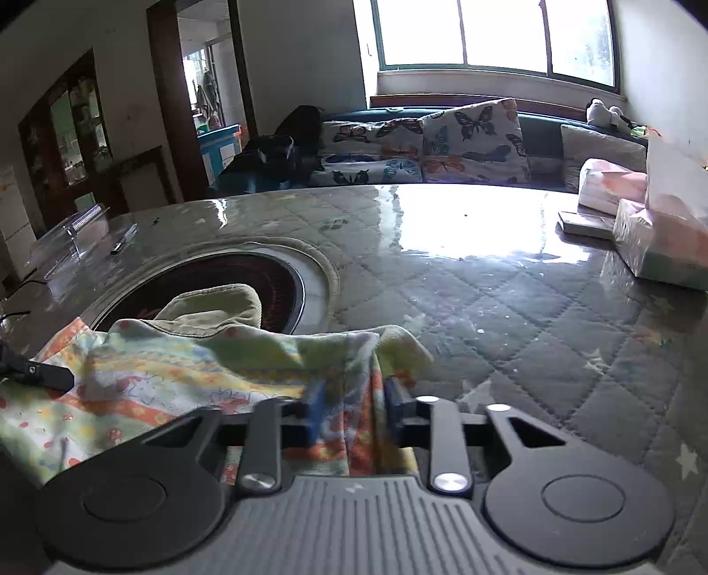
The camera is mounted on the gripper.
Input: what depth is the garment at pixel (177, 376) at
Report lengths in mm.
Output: About 176 mm
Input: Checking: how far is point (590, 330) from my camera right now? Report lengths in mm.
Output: About 190 mm
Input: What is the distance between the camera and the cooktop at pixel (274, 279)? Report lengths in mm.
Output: About 297 mm
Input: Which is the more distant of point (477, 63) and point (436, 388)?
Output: Point (477, 63)
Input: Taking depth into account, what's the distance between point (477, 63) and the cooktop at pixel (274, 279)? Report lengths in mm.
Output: About 2695 mm
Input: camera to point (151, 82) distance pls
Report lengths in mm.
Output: About 1790 mm
